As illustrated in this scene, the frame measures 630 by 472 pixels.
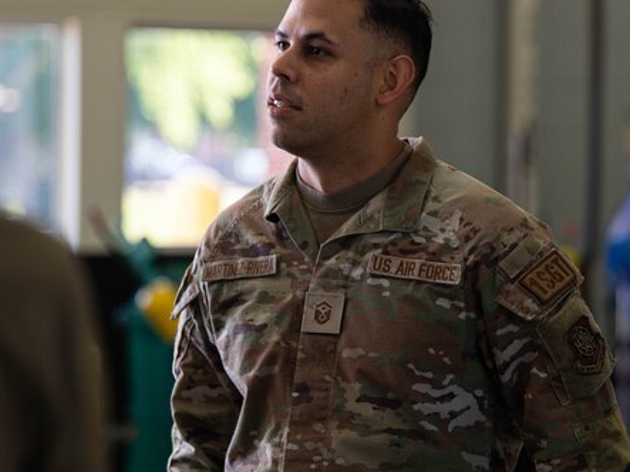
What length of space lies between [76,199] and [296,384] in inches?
358

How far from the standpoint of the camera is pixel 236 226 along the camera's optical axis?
4839 mm

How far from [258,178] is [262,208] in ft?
31.0

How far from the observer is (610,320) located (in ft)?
45.0

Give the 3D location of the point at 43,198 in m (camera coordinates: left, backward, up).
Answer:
(1.21, -13.75, 0.17)

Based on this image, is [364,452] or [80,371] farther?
[364,452]

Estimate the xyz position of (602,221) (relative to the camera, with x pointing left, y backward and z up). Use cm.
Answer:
(-141, -1512, 7)

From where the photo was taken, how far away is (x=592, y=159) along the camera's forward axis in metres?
14.3

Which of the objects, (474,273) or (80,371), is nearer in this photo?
(80,371)

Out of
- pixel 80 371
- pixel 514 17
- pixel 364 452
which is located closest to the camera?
pixel 80 371

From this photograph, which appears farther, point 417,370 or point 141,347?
point 141,347

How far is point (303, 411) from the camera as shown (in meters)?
4.43

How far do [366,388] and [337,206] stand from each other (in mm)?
415

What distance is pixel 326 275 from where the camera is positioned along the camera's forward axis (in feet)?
15.0

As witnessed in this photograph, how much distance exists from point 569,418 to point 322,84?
800mm

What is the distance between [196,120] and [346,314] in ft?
31.2

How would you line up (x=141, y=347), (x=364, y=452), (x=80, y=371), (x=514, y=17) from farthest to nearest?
(x=514, y=17)
(x=141, y=347)
(x=364, y=452)
(x=80, y=371)

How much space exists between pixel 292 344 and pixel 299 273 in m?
0.14

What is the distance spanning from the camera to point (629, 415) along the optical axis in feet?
42.6

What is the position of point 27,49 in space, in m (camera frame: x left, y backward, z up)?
(1.26, -13.57, 0.82)

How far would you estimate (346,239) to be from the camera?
182 inches

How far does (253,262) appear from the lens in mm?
4703

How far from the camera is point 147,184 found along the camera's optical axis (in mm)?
13834
